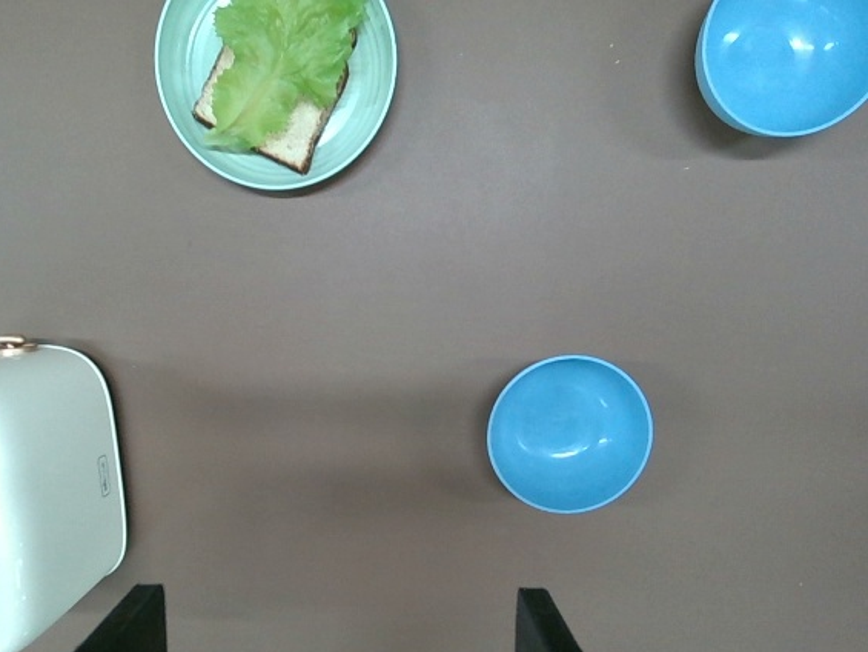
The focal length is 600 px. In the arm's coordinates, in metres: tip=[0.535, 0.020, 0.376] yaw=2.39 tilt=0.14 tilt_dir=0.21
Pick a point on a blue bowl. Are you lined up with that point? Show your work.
Blue bowl: pixel (569, 439)
Spot straight below the gripper: (404, 358)
Offset right in the picture ≈ 0.147 m
Offset up in the picture ≈ -0.071 m
Picture right, in the arm's axes = (cos(yaw), sin(yaw)) = (cos(2.39), sin(2.39)) = (-0.731, 0.683)
Picture up, in the arm's axes = (-sin(yaw), cos(yaw)) = (-0.683, -0.731)
Move = offset right × picture right + offset up × picture up = 0.147 × (-0.731, 0.683) + (-0.071) × (-0.683, -0.731) = (-0.059, 0.152) m
Goal = tip + move = (0.535, 0.020) + (-0.059, 0.152) = (0.476, 0.172) m
Length of the move = √((-0.059)² + 0.152²) = 0.163 m
Lined up (within 0.02 m)? 0.163 ≥ 0.02, so no
